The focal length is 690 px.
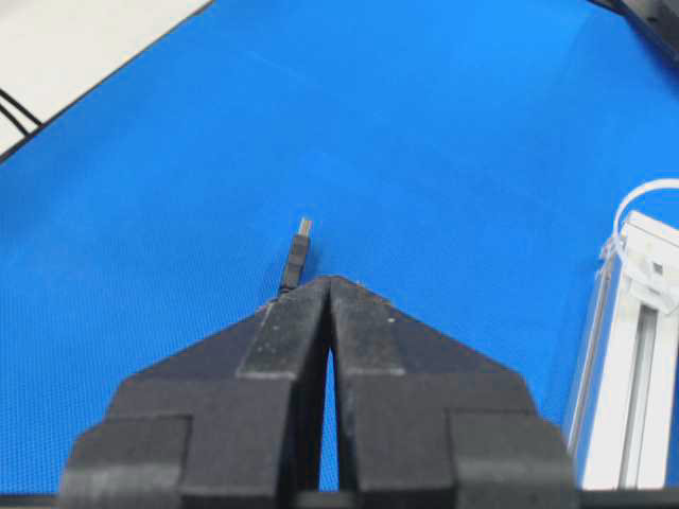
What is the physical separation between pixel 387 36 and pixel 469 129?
0.089m

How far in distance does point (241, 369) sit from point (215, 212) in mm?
211

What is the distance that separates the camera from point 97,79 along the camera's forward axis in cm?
34.6

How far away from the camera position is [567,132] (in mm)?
391

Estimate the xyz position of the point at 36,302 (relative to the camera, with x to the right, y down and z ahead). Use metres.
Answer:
(-0.111, 0.014, 0.257)

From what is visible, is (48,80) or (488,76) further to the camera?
(488,76)

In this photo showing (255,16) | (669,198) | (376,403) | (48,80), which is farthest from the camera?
(255,16)

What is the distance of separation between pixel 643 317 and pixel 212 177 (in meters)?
0.197

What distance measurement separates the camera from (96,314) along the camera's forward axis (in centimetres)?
25.9

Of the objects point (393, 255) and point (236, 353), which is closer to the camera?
point (236, 353)

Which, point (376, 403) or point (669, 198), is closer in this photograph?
point (376, 403)

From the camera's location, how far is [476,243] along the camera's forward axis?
0.321 metres

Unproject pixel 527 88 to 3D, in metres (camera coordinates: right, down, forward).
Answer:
(0.115, -0.105, 0.413)

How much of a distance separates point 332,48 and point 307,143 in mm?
89

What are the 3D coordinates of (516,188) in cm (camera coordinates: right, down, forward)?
(9.2, -3.9, 35.2)

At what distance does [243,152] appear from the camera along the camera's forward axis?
1.080 ft

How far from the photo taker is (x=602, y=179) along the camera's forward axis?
37.0 cm

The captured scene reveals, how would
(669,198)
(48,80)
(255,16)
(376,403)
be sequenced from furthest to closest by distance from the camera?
(255,16)
(669,198)
(48,80)
(376,403)

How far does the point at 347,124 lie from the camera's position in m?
0.357

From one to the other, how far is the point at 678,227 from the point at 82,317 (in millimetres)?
292

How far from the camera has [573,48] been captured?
0.455 m

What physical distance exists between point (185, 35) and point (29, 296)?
7.36 inches

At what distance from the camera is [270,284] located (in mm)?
282
